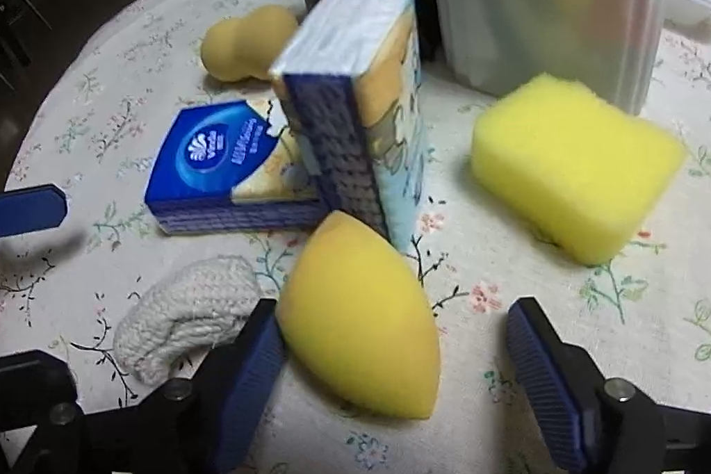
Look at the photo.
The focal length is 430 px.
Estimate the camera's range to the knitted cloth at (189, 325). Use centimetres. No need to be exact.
11 cm
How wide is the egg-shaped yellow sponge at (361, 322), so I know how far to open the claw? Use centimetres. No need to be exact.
5 cm
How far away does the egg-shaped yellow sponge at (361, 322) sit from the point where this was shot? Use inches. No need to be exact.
4 in
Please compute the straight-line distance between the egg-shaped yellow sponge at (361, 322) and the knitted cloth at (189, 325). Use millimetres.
57 mm
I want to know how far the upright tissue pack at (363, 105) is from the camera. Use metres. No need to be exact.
0.09 m
